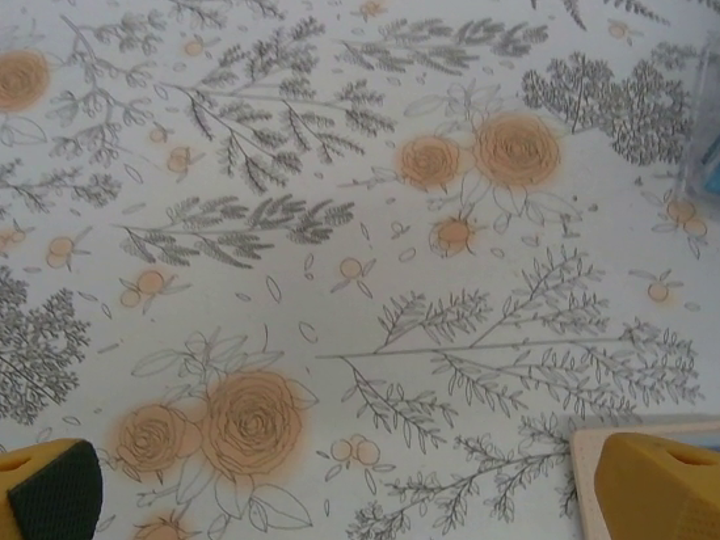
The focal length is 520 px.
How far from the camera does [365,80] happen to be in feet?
0.859

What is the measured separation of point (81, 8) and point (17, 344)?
0.617ft

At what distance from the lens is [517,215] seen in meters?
0.238

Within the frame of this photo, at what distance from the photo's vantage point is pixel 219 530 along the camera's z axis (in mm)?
196

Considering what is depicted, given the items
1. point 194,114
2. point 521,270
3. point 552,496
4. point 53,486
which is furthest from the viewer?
point 194,114

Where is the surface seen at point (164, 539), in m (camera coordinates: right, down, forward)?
(-0.075, 0.104, 0.195)

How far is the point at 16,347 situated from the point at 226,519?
119 mm

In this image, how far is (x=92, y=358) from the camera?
8.52 inches

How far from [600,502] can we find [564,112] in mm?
208

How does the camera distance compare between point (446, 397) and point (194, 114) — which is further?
point (194, 114)

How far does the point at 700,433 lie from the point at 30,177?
0.317 meters

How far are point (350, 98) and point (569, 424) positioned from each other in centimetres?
17.9

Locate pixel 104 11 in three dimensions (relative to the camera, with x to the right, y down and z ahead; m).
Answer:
(-0.141, -0.144, 0.277)

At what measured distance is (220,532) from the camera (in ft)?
0.641

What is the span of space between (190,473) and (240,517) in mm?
26

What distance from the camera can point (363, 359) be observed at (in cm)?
21.7

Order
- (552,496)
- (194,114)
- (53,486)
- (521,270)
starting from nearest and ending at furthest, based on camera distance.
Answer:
(53,486), (552,496), (521,270), (194,114)

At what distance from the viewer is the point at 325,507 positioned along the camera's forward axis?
199 mm

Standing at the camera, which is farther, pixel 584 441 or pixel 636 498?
pixel 584 441

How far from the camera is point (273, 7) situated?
0.909 ft

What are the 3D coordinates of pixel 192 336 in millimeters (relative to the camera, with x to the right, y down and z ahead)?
(-73, 29, 220)

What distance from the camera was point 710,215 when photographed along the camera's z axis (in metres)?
0.239
